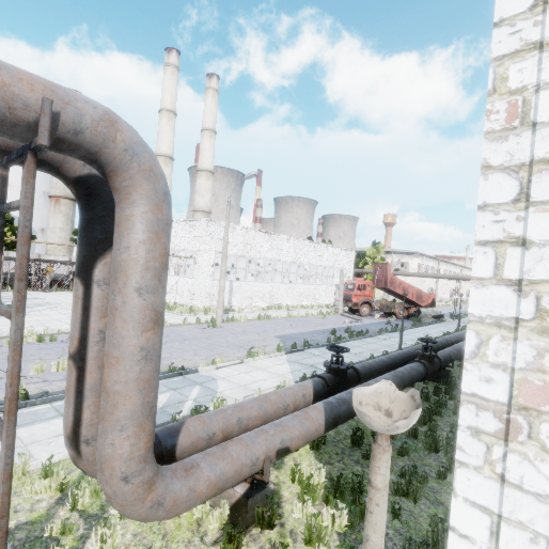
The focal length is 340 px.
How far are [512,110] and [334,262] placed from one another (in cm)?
4331

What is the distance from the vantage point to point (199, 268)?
1162 inches

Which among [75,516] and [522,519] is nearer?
[522,519]

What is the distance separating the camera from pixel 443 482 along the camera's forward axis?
264 inches

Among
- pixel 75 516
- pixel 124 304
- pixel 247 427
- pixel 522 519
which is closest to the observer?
pixel 522 519

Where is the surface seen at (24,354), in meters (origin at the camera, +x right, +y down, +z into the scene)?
(-9.47, 3.02, 13.19)

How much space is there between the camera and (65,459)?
656 cm

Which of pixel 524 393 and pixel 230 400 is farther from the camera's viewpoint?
pixel 230 400

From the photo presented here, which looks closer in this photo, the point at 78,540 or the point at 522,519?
the point at 522,519

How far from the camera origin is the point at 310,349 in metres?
17.6

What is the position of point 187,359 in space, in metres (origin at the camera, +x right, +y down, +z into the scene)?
(-3.57, 3.51, 14.18)

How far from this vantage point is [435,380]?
13553mm

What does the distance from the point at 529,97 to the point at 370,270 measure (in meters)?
47.4

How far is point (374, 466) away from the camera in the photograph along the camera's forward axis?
1.59 meters

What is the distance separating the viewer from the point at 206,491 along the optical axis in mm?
4420

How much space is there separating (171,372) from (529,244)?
38.7ft

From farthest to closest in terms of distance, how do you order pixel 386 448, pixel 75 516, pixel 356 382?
pixel 356 382 → pixel 75 516 → pixel 386 448

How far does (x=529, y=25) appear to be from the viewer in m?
2.22

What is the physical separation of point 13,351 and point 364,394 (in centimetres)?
303

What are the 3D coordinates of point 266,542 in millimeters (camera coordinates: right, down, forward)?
(-110, 3857, 4911)

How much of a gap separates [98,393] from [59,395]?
6239 millimetres

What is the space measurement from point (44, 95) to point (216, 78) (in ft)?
188

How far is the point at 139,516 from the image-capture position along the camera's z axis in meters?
3.81
